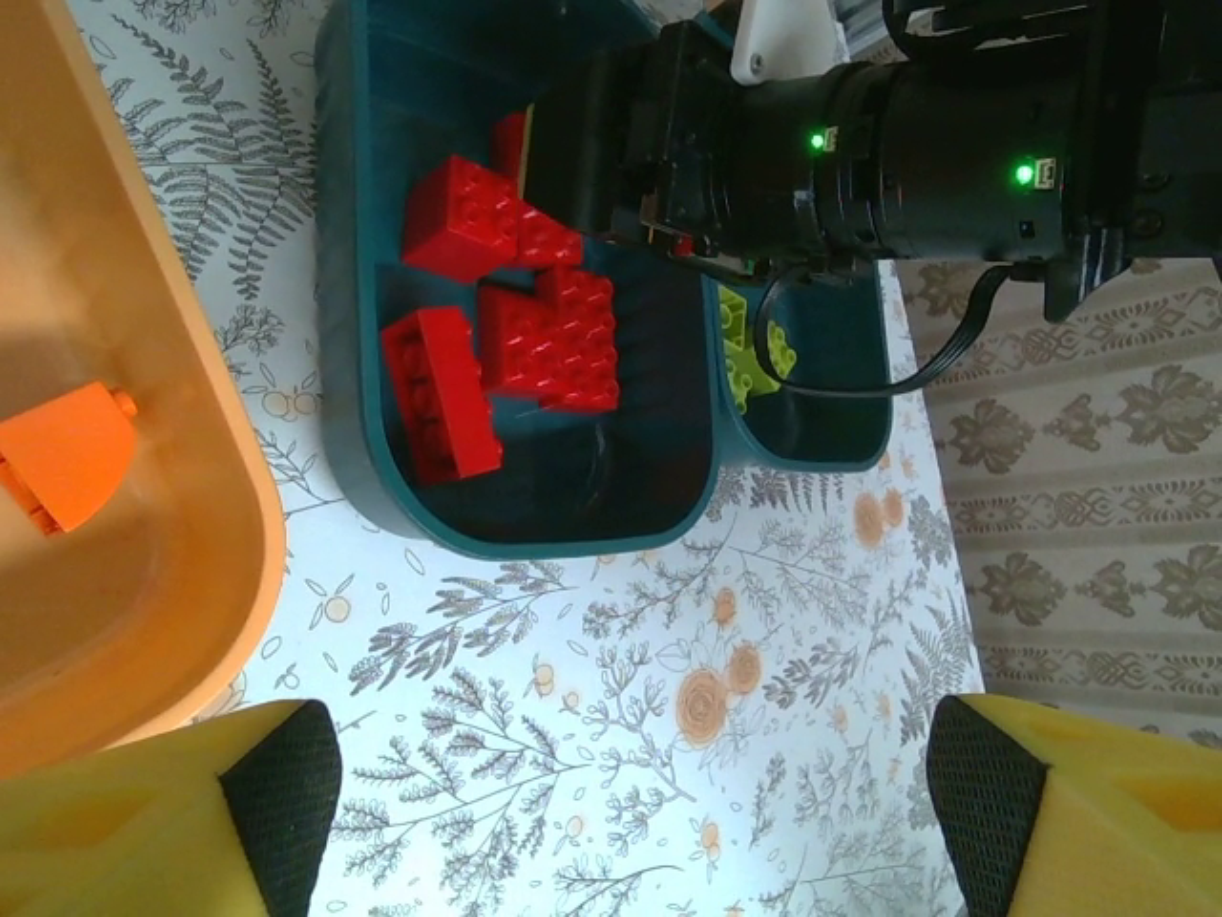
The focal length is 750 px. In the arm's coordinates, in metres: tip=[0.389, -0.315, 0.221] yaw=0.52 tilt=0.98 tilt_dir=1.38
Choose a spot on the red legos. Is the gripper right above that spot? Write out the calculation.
Red legos: pixel (556, 344)
Spot straight below the gripper: (194, 675)
Error right in the image ≈ 0.124 m
Error up in the image ≈ 0.135 m
Image right, in the arm's axes = (cos(yaw), sin(yaw)) = (cos(0.52), sin(0.52)) = (0.868, 0.497)
Image up, in the arm's axes = (-sin(yaw), cos(yaw)) = (-0.497, 0.868)
Move = error right × image right + error up × image up = 0.124 × (0.868, 0.497) + 0.135 × (-0.497, 0.868) = (0.041, 0.179) m
New position = tip + move = (0.389, -0.315) + (0.041, 0.179) = (0.430, -0.136) m
Distance to move = √(0.041² + 0.179²) = 0.184 m
Lined up (within 0.02 m)? 0.184 ≥ 0.02, so no
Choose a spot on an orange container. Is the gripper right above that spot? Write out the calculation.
Orange container: pixel (193, 575)
Spot straight below the gripper: (194, 675)
Error right in the image ≈ -0.010 m
Error up in the image ≈ 0.030 m
Image right, in the arm's axes = (cos(yaw), sin(yaw)) = (cos(0.52), sin(0.52)) = (0.868, 0.497)
Image up, in the arm's axes = (-sin(yaw), cos(yaw)) = (-0.497, 0.868)
Move = error right × image right + error up × image up = -0.010 × (0.868, 0.497) + 0.030 × (-0.497, 0.868) = (-0.024, 0.021) m
New position = tip + move = (0.389, -0.315) + (-0.024, 0.021) = (0.365, -0.294) m
Distance to move = √((-0.024)² + 0.021²) = 0.032 m
Lined up (within 0.02 m)? 0.032 ≥ 0.02, so no
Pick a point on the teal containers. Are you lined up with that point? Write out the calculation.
Teal containers: pixel (348, 383)
Spot straight below the gripper: (194, 675)
Error right in the image ≈ 0.023 m
Error up in the image ≈ 0.090 m
Image right, in the arm's axes = (cos(yaw), sin(yaw)) = (cos(0.52), sin(0.52)) = (0.868, 0.497)
Image up, in the arm's axes = (-sin(yaw), cos(yaw)) = (-0.497, 0.868)
Move = error right × image right + error up × image up = 0.023 × (0.868, 0.497) + 0.090 × (-0.497, 0.868) = (-0.025, 0.090) m
New position = tip + move = (0.389, -0.315) + (-0.025, 0.090) = (0.364, -0.225) m
Distance to move = √((-0.025)² + 0.090²) = 0.093 m
Lined up (within 0.02 m)? 0.093 ≥ 0.02, so no
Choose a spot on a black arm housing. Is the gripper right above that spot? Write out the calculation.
Black arm housing: pixel (898, 155)
Spot straight below the gripper: (194, 675)
Error right in the image ≈ 0.105 m
Error up in the image ≈ 0.133 m
Image right, in the arm's axes = (cos(yaw), sin(yaw)) = (cos(0.52), sin(0.52)) = (0.868, 0.497)
Image up, in the arm's axes = (-sin(yaw), cos(yaw)) = (-0.497, 0.868)
Move = error right × image right + error up × image up = 0.105 × (0.868, 0.497) + 0.133 × (-0.497, 0.868) = (0.025, 0.168) m
New position = tip + move = (0.389, -0.315) + (0.025, 0.168) = (0.414, -0.147) m
Distance to move = √(0.025² + 0.168²) = 0.170 m
Lined up (within 0.02 m)? 0.170 ≥ 0.02, so no
